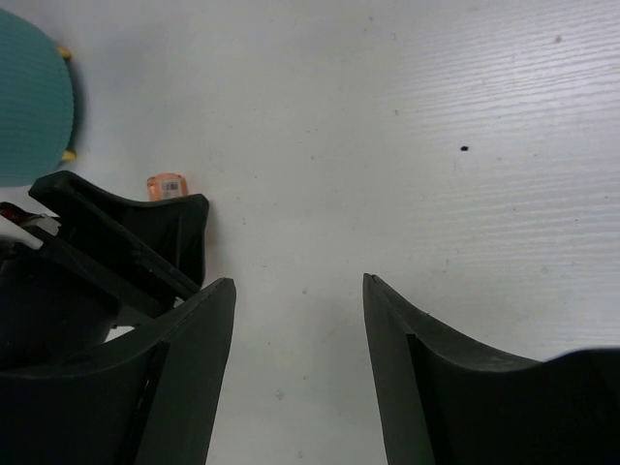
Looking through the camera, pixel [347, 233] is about 250 mm away.
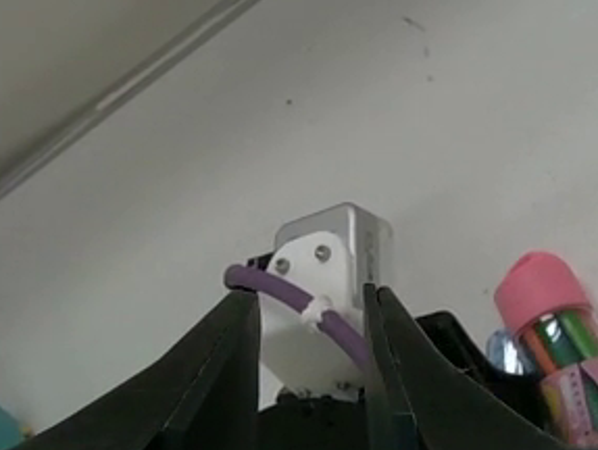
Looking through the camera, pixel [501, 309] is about 403 mm away.
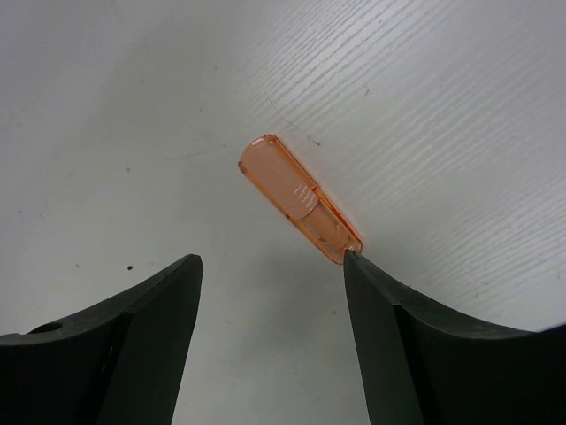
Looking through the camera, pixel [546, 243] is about 173 mm away.
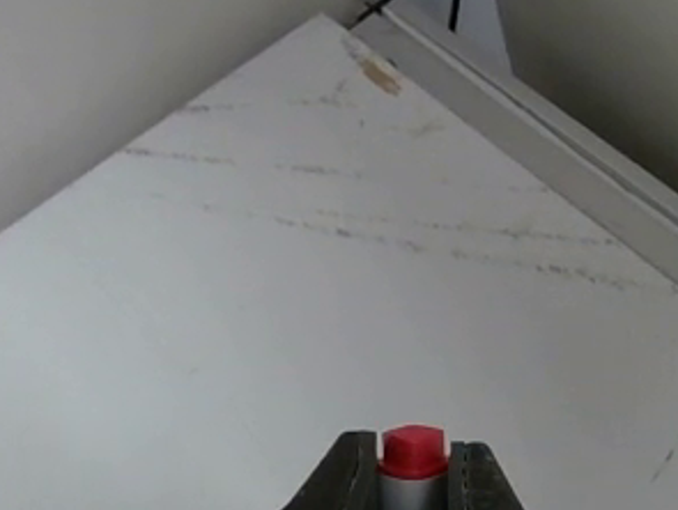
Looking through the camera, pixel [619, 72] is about 462 mm away.
